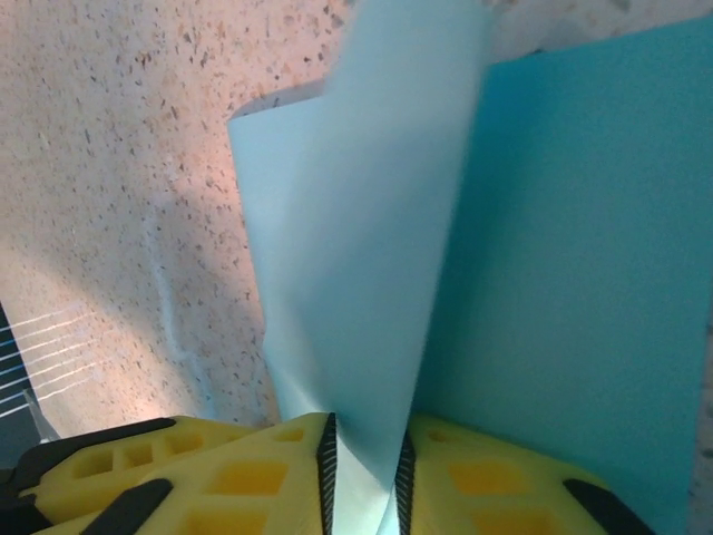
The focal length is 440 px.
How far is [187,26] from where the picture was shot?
10.4 centimetres

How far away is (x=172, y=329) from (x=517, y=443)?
5.33 inches

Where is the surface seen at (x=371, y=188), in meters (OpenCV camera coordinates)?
(0.002, -0.014, 0.075)

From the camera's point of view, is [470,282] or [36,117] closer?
[470,282]

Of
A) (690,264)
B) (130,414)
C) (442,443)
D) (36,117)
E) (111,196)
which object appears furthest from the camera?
(130,414)

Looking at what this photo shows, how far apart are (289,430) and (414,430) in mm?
23

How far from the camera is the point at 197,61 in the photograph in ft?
0.348

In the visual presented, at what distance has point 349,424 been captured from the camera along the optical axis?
0.097m

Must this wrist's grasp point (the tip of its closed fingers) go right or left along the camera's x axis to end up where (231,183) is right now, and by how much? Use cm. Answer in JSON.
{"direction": "left", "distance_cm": 3.4}

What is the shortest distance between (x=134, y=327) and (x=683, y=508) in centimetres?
20.0

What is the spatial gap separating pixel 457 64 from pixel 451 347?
0.150ft

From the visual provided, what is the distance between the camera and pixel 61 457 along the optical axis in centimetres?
11.6

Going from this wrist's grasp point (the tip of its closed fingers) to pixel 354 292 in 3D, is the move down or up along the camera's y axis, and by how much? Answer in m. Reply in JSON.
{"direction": "up", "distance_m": 0.031}

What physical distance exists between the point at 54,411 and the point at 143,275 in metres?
0.402

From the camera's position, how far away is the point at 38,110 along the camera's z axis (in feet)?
0.648

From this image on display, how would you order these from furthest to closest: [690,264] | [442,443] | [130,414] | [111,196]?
[130,414] > [111,196] > [442,443] > [690,264]

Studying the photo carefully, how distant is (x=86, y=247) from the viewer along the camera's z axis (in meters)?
0.210

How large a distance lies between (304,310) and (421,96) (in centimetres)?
5.2

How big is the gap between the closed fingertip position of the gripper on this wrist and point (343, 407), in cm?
0.8

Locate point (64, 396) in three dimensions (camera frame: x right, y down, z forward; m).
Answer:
(-0.263, 0.111, 0.385)

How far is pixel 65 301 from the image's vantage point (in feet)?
0.898

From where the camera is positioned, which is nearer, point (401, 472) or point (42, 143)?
point (401, 472)

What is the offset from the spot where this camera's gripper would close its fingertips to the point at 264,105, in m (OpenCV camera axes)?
(-0.022, -0.071, 0.001)

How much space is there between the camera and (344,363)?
9.3cm

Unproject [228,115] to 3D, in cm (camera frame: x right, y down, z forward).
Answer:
(-3.1, -3.7, 10.4)

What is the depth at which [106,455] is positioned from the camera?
0.118 metres

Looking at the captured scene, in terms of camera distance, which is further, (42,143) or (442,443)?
(42,143)
